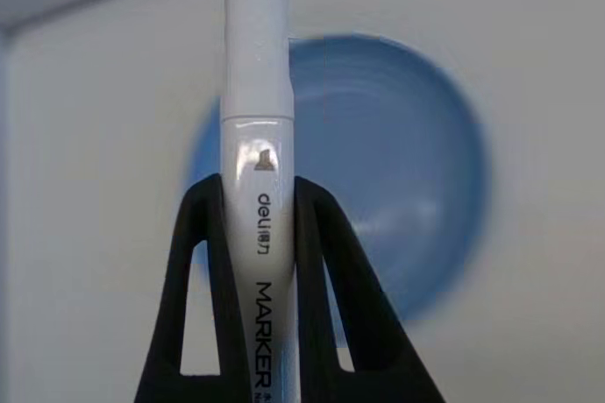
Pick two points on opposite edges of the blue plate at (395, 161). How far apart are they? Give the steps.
Real size ≈ 17.6 cm
Opposite edges: (311, 39), (467, 255)
Apparent size = √((467 - 311)² + (255 - 39)²) = 266 px
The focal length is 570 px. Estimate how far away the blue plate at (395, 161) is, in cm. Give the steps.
Distance from the camera = focal length · real size / apparent size = 570 · 17.6 / 266 = 37.7 cm
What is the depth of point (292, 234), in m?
0.115
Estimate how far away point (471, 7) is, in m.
0.363
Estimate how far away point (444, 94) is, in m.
0.360
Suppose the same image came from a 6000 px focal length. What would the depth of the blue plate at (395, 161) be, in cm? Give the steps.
Distance from the camera = focal length · real size / apparent size = 6000 · 17.6 / 266 = 397.0 cm
